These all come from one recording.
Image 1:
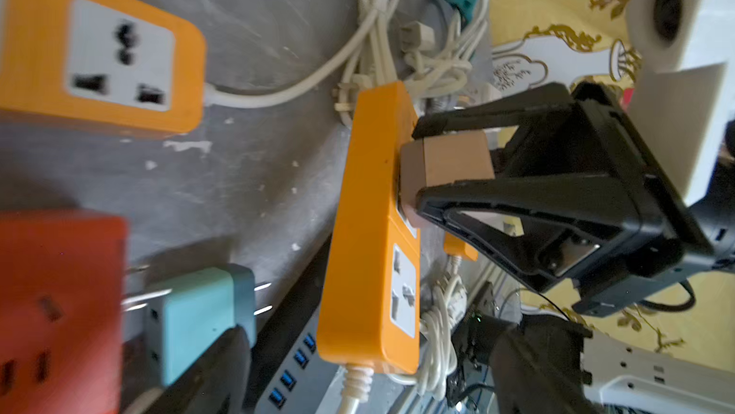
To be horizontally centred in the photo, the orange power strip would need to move right.
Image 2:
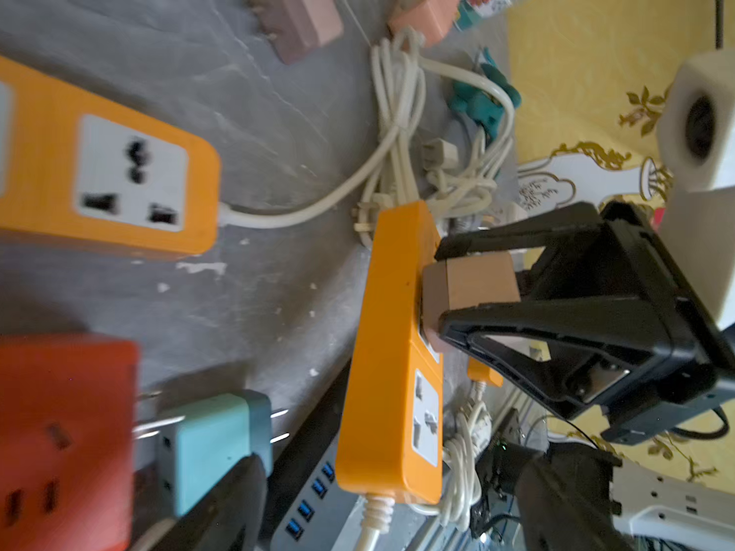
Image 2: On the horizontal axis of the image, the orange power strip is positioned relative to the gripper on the left.
